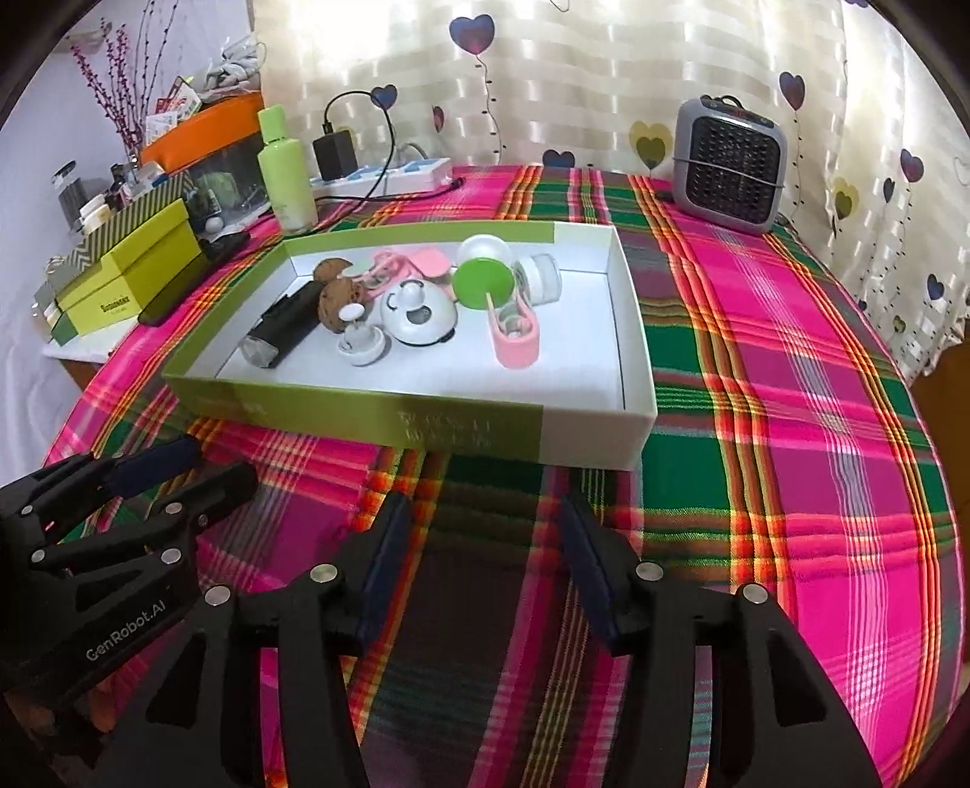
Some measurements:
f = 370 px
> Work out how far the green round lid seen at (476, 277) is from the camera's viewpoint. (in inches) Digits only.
7.5
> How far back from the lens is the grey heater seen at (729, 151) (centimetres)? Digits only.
23.0
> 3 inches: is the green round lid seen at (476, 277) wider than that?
Nope
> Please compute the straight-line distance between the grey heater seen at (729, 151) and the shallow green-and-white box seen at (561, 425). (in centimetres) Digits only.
33.9
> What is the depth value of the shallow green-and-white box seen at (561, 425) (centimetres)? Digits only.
12.0
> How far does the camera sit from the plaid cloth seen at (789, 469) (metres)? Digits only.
0.124
